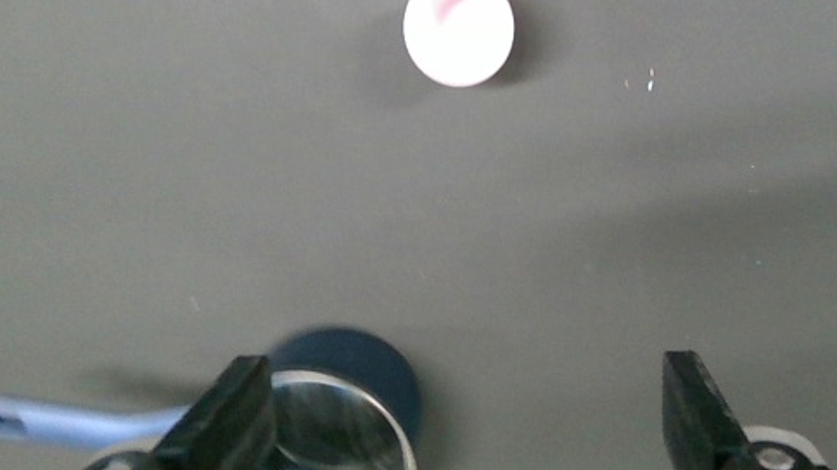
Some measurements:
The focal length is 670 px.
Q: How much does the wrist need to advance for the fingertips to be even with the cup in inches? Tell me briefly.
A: 13.3 inches from the fingertips.
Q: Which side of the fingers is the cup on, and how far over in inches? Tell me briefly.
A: I'd say 1.1 inches to the left.
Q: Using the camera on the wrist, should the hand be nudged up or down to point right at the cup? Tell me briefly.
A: I'd say up.
